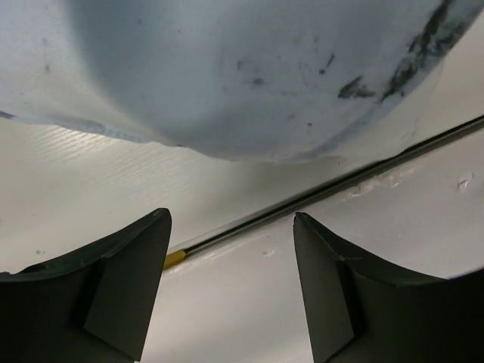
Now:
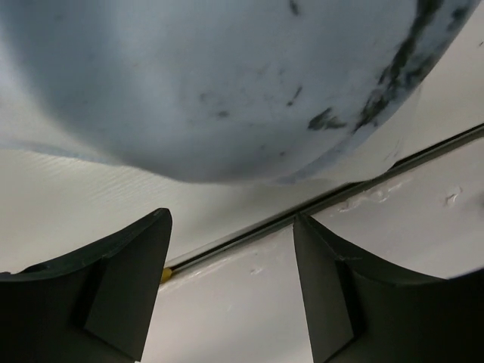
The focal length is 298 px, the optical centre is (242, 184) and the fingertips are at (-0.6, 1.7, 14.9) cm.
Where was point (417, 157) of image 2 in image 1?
[429, 143]
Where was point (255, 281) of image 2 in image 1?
[268, 264]
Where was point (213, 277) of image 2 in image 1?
[226, 259]
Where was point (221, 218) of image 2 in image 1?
[234, 201]
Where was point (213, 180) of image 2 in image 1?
[239, 155]
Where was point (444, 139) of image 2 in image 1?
[455, 126]
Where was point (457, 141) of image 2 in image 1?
[469, 127]
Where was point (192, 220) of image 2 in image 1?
[200, 205]
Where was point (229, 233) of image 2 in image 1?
[242, 216]
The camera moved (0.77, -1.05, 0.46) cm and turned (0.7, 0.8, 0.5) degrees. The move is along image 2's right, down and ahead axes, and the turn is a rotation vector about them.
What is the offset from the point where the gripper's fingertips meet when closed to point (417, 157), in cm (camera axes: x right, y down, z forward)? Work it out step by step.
In image 1: (429, 143)
Lens distortion: small
With the camera's turn undone = (429, 143) rotated by (-0.7, -0.8, -0.5) degrees = (423, 145)
Parallax in y = 145 - 157 = -12 px
Pixels from centre = 145 - 184 = -39 px
Depth = (focal length * move down - pixels from centre * move ahead) / parallax = (298 * (-1.05) - (-39) * 0.46) / (-12) = (-312.9 - (-17.94)) / (-12) = -294.96 / (-12) = 24.6 cm
Right of the camera ≈ 14.6 cm
Down from the camera ≈ -2.2 cm
Offset = (right, down, depth) - fingertips = (14.6, -2.2, 24.6) - (-0.6, 1.7, 14.9) = (15.2, -3.9, 9.7) cm
Between the fingers? no
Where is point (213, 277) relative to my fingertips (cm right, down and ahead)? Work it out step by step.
In image 1: (226, 259)
Lens distortion: small
With the camera's turn undone = (226, 259) rotated by (-0.7, -0.8, -0.5) degrees = (222, 263)
Parallax in y = 263 - 277 = -14 px
Pixels from centre = 263 - 184 = 79 px
Depth = (focal length * move down - pixels from centre * move ahead) / parallax = (298 * (-1.05) - 79 * 0.46) / (-14) = (-312.9 - 36.34) / (-14) = -349.24 / (-14) = 24.9 cm
Right of the camera = (x - centre x) * depth / focal length = (213 - 242) * 24.9 / 298 = -2.4 cm
Down from the camera = (y - centre y) * depth / focal length = (277 - 184) * 24.9 / 298 = 7.8 cm
Offset = (right, down, depth) - fingertips = (-2.4, 7.8, 24.9) - (-0.6, 1.7, 14.9) = (-1.8, 6.1, 10.0) cm
Between the fingers? no
